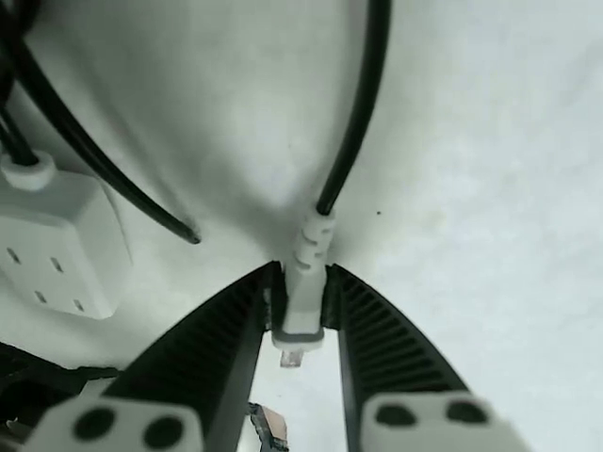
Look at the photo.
dist the surface at 121,281 to the white outlet socket at 59,247 in millimeters? No need to be exact. 31
Between the white outlet socket at 59,247 and the surface at 236,82, which is at greater depth? white outlet socket at 59,247
Less than 200 millimetres from the camera: is that where the white two-prong plug at 306,273 is? Yes or no? yes
